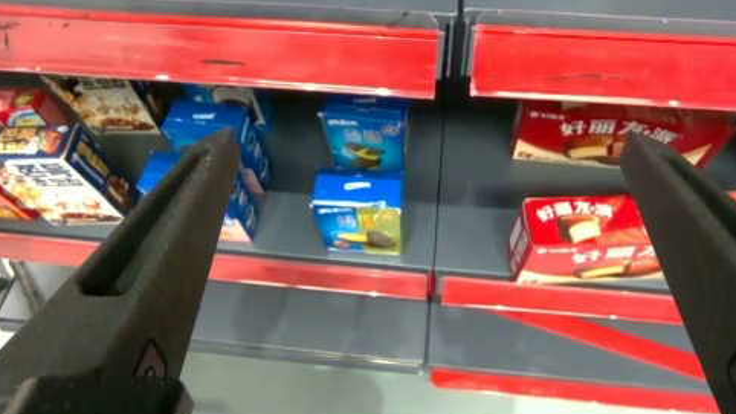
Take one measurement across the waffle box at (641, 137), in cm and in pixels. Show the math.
True size ≈ 25.9 cm
Opposite edges: (515, 130), (724, 143)
Apparent size = √((724 - 515)² + (143 - 130)²) = 209 px
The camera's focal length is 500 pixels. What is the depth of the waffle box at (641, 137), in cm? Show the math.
Distance from the camera = focal length × true size / apparent size = 500 × 25.9 / 209 = 62.0 cm
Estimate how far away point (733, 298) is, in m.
0.083
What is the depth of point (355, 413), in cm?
104.6
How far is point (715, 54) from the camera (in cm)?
26.5
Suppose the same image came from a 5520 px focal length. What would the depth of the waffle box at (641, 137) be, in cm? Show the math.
Distance from the camera = focal length × true size / apparent size = 5520 × 25.9 / 209 = 684.1 cm
